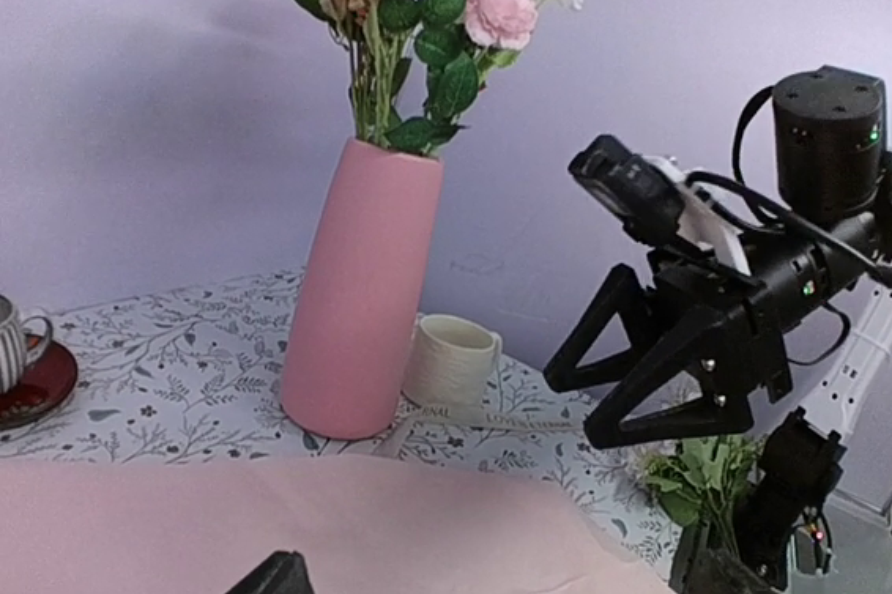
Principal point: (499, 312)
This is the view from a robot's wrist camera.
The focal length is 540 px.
Q: What would the camera-frame (x right, y down, z forward) coordinates of the vase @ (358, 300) be, in cm, if you shifted the origin to the gripper's fingertips?
A: (-11.8, -6.3, 34.6)
Q: State the position of the leaf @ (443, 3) relative to the fingertips of the gripper as x, y, z values in cm, with the camera axes being x right, y down, z forward.
A: (-3.9, -27.0, 24.2)
Q: Work out the vector from the gripper's fingertips to the pink rose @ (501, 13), giving x, y, z in cm along the camera axes x right, y down, z forward.
A: (0.2, -27.5, 26.5)
